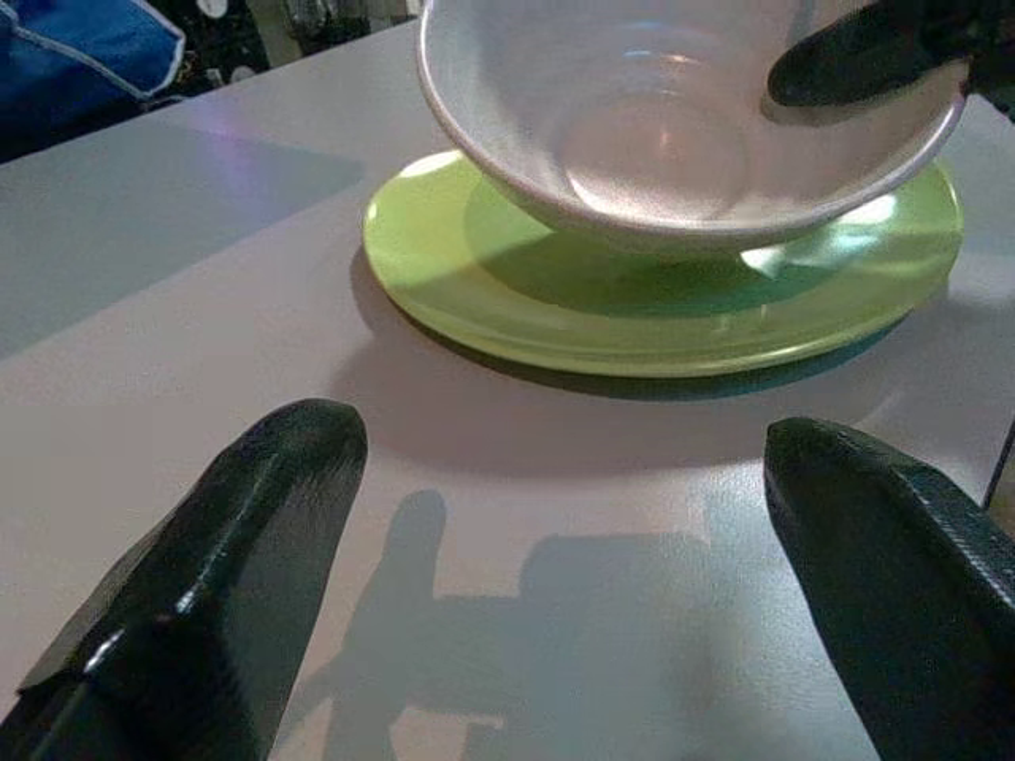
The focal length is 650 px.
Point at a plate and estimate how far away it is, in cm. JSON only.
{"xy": [519, 292], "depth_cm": 23.3}
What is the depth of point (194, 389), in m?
0.213
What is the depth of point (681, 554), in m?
0.143
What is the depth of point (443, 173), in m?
0.290
